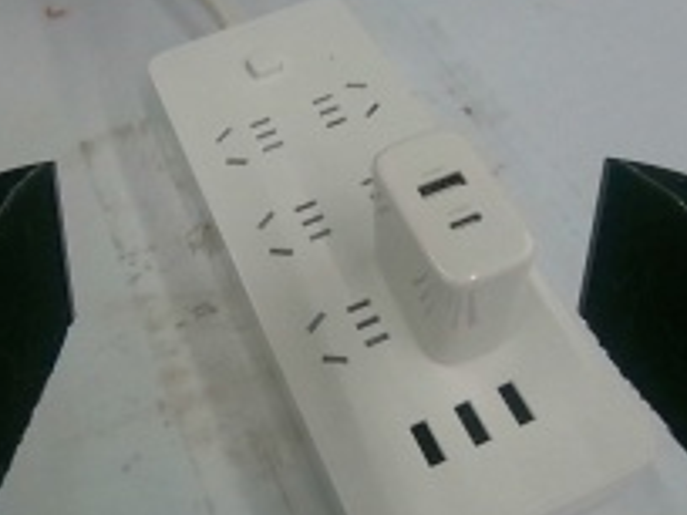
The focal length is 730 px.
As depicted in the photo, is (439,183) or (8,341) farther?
(439,183)

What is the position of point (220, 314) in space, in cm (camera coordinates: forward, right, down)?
(26.0, -4.4, 2.0)

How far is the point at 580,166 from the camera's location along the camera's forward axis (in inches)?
11.50

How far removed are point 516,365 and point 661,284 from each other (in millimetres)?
122

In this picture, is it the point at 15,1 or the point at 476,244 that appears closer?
the point at 476,244

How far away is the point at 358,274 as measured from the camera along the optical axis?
23.4cm

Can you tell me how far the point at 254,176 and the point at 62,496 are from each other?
123 millimetres

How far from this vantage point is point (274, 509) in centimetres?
22.5

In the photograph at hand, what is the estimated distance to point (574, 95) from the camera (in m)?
0.31

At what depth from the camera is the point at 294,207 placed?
248 millimetres

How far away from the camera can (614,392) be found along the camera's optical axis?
21.3cm

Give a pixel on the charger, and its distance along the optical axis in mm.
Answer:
[452,244], 187 mm

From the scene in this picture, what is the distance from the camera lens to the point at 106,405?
24.2 centimetres

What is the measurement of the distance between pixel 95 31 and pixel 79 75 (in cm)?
2.9

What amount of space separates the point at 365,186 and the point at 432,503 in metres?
0.11

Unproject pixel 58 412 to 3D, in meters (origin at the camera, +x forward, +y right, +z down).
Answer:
(0.241, -0.097, 0.053)

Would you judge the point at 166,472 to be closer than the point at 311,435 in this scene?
No

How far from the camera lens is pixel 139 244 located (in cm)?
27.6
